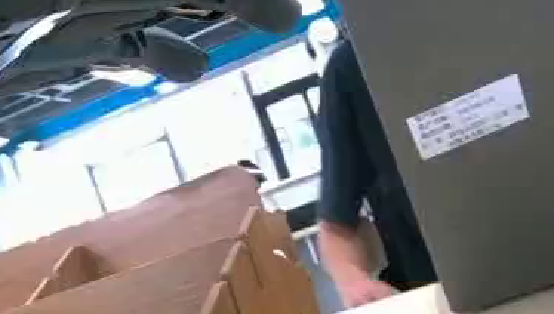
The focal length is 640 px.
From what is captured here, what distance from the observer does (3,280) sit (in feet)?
1.067

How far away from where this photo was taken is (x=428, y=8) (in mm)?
349

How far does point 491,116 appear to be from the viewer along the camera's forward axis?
1.220ft

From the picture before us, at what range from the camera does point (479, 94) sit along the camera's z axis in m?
0.367

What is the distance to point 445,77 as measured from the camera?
36.4cm

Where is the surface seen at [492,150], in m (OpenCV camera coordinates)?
(0.129, -0.004, 0.380)

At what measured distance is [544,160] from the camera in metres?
0.382

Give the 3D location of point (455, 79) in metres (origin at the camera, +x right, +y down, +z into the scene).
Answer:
(0.100, -0.043, 0.364)

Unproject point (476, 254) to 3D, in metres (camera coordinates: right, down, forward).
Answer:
(0.131, 0.064, 0.410)

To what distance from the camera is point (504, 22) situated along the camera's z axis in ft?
1.150

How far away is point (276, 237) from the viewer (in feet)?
0.853

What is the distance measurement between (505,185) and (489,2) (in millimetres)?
112

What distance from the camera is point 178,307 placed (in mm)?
244
